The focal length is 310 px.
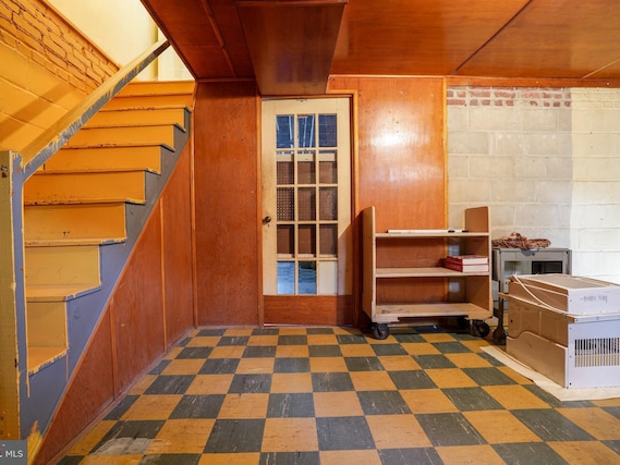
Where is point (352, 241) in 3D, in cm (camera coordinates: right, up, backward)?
(38, -8, -284)

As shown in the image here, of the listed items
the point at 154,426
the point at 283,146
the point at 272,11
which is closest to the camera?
the point at 154,426

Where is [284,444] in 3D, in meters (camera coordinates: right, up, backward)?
(-0.11, -0.88, -1.31)

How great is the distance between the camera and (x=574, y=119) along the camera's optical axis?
2.98 m

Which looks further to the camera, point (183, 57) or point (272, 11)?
point (183, 57)

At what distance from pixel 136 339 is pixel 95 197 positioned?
87 cm

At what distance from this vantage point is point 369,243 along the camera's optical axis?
99.7 inches

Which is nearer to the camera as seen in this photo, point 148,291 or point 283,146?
point 148,291

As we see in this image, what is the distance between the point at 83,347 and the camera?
4.29ft

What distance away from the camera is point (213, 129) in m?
2.75

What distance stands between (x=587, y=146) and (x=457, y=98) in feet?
4.27

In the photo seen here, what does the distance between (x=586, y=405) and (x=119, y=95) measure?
3.86m

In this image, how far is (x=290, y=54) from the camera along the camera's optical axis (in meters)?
2.10

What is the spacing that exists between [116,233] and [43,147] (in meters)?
0.64

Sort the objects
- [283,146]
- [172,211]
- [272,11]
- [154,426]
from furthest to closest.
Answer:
[283,146] > [172,211] > [272,11] > [154,426]

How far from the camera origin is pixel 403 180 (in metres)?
2.85

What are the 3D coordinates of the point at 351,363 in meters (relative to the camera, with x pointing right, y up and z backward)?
(0.27, -0.86, -2.08)

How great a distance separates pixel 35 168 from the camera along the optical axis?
41.0 inches

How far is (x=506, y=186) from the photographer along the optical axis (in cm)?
294

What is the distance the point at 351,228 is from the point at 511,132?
1.72 meters

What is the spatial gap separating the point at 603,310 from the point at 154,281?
102 inches

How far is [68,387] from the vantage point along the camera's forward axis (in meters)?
1.23
